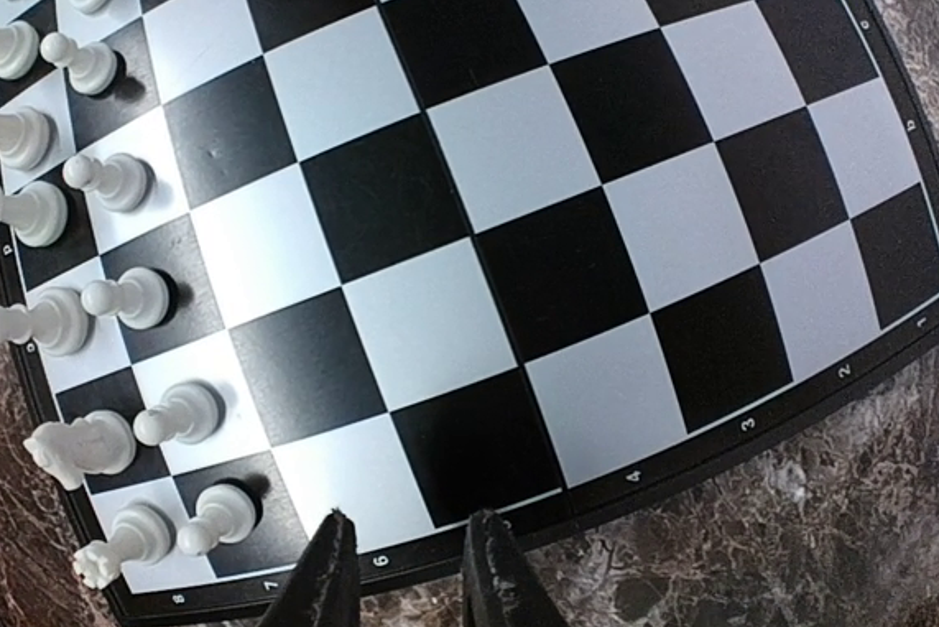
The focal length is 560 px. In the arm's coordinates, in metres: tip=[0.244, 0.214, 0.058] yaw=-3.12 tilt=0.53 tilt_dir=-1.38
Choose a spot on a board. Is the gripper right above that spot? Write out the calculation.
Board: pixel (546, 201)
Going straight down, the gripper lands at: (425, 482)
Error right in the picture ≈ 0.028 m
Error up in the picture ≈ 0.065 m
Picture right, in the arm's axes = (cos(yaw), sin(yaw)) = (cos(-3.12), sin(-3.12)) = (-1.000, -0.022)
Picture up, in the arm's axes = (-sin(yaw), cos(yaw)) = (0.022, -1.000)
Move = error right × picture right + error up × picture up = 0.028 × (-1.000, -0.022) + 0.065 × (0.022, -1.000) = (-0.027, -0.066) m
Goal = tip + move = (0.244, 0.214) + (-0.027, -0.066) = (0.217, 0.148) m
Distance to move = √((-0.027)² + (-0.066)²) = 0.071 m
Lined up (within 0.02 m)? 0.071 ≥ 0.02, so no
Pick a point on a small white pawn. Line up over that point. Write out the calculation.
Small white pawn: pixel (92, 61)
Going straight down, the gripper lands at: (425, 482)
Error right in the picture ≈ -0.092 m
Error up in the picture ≈ 0.108 m
Picture right, in the arm's axes = (cos(yaw), sin(yaw)) = (cos(-3.12), sin(-3.12)) = (-1.000, -0.022)
Picture up, in the arm's axes = (-sin(yaw), cos(yaw)) = (0.022, -1.000)
Move = error right × picture right + error up × picture up = -0.092 × (-1.000, -0.022) + 0.108 × (0.022, -1.000) = (0.094, -0.106) m
Goal = tip + move = (0.244, 0.214) + (0.094, -0.106) = (0.338, 0.108) m
Distance to move = √(0.094² + (-0.106)²) = 0.142 m
Lined up before the move (within 0.02 m)? 0.142 ≥ 0.02, so no
